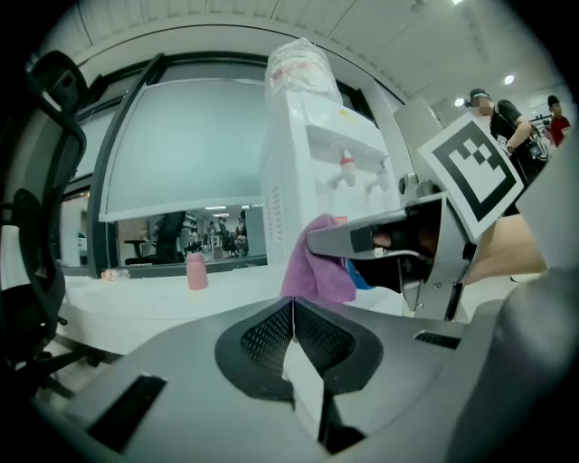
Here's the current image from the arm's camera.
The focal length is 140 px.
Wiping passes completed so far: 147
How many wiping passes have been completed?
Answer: 147 wiping passes
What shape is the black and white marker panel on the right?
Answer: The marker panel is square.
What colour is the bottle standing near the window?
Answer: The bottle is pink.
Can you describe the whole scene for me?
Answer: This is a wide-angle view of a bright indoor room, with a white surface and a tall white appliance near a window. A second gripper on the right holds a cloth, and a couple of people are visible in the background. There is an office chair on the left and a bottle near the window.
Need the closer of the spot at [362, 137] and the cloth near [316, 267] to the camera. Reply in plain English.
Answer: Pretty sure it's the cloth near [316, 267].
